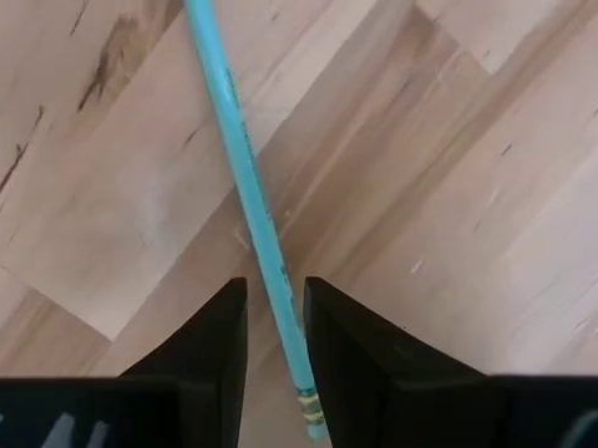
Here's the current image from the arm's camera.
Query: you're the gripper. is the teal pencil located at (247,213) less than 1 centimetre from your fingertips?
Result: no
